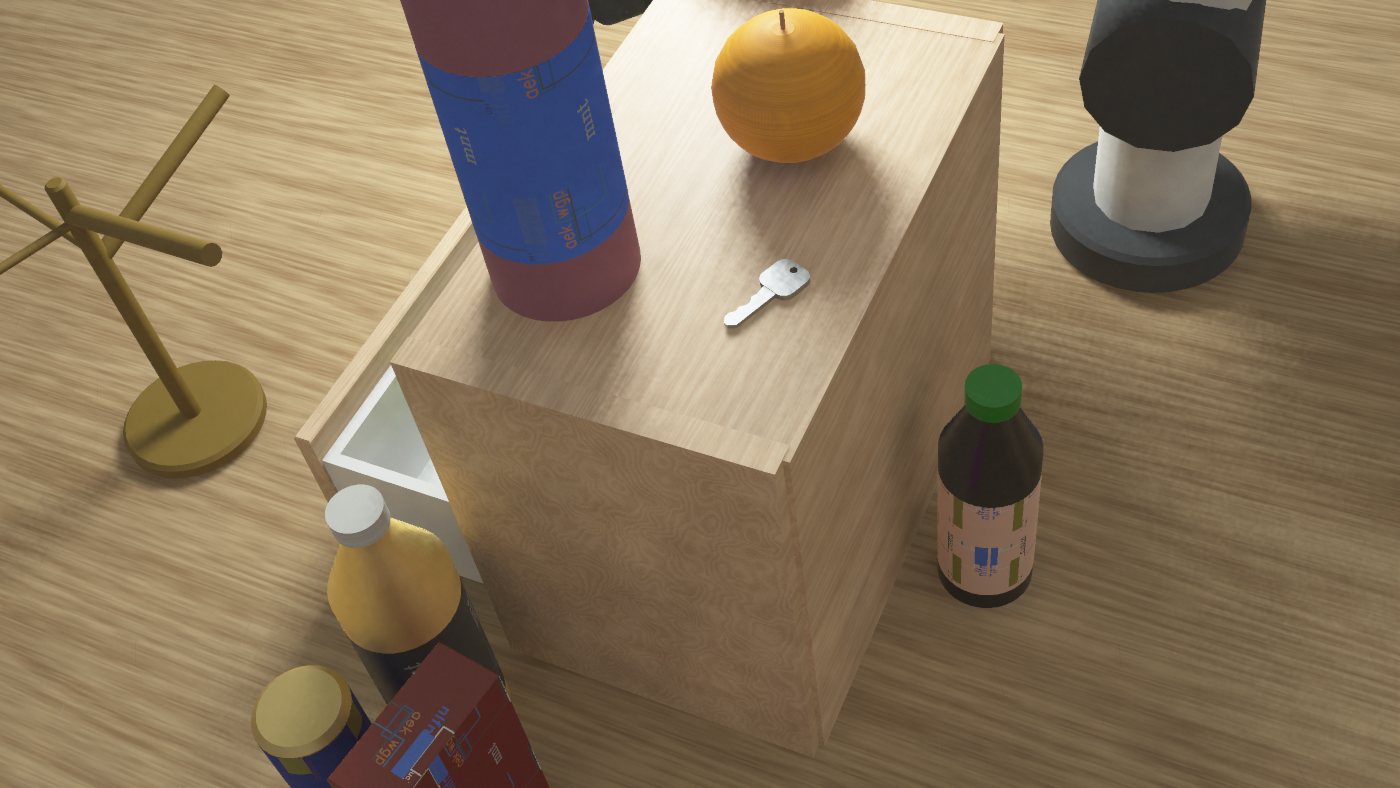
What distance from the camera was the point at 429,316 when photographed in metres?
0.748

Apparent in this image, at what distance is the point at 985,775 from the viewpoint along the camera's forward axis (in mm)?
853

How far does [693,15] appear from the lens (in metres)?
0.878

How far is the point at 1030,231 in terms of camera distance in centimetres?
111.7

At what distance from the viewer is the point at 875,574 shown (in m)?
0.883

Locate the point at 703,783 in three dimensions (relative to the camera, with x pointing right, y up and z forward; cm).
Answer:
(0.2, -22.4, 87.0)

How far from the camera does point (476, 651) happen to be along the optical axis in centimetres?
85.0

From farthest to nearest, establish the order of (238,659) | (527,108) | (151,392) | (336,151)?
(336,151) > (151,392) > (238,659) > (527,108)

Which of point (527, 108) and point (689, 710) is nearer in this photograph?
point (527, 108)

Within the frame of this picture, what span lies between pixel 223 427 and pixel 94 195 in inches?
12.86

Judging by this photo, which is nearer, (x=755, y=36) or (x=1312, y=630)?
(x=755, y=36)

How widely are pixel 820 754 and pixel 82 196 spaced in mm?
804

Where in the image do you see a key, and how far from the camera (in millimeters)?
[771,289], 728 millimeters

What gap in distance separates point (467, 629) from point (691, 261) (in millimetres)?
245

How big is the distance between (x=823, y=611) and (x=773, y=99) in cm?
26.4

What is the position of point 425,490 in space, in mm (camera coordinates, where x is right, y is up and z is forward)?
(-162, -57, 894)

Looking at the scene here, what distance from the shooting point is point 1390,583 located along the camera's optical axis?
0.899 meters

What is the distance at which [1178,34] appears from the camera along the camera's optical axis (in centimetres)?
90.6
